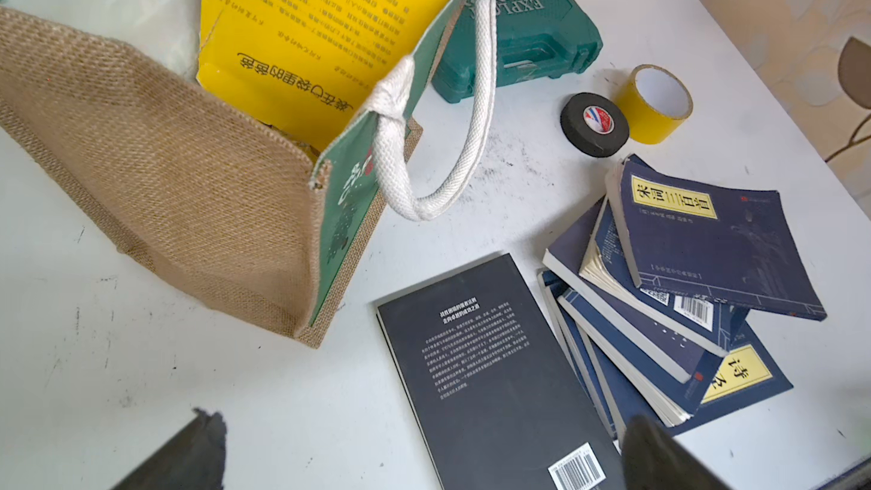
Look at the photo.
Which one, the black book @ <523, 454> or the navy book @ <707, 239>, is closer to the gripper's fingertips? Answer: black book
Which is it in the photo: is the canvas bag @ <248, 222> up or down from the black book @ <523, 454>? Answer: up
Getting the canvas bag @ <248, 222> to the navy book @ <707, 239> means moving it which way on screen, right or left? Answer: right
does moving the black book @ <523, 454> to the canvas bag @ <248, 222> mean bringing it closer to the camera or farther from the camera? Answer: closer
